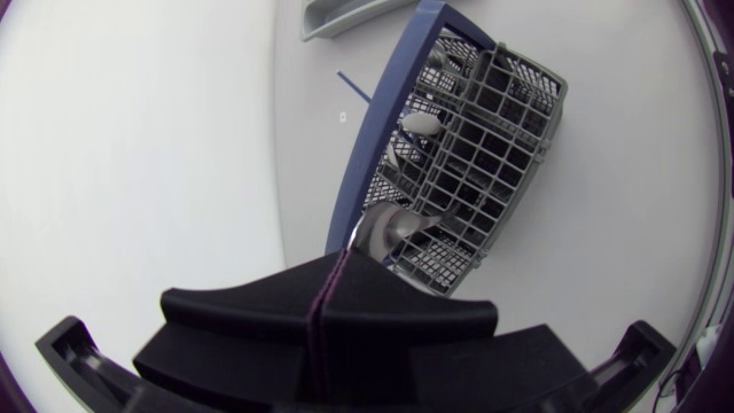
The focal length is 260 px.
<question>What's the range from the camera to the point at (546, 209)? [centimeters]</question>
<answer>Roughly 24.3 cm.</answer>
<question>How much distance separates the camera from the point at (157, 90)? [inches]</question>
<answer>Roughly 17.3 in.</answer>
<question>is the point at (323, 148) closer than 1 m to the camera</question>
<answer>Yes.</answer>
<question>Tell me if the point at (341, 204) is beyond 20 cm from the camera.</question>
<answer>No.</answer>
